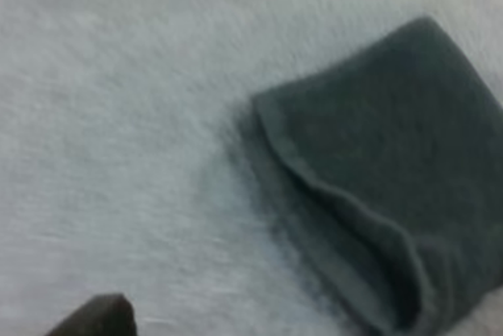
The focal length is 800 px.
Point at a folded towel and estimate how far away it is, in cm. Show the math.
Position in the image: (410, 177)
Edge pixels: (326, 70), (483, 297)
Size in the image = sqrt((483 - 326)^2 + (297 - 70)^2) = 276 px
Actual size: about 13.0 cm
Distance from the camera = focal length * actual size / size in the image = 800 * 13.0 / 276 = 37.7 cm
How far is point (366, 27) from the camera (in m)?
0.402
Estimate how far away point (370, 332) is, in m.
0.349
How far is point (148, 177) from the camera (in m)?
0.337
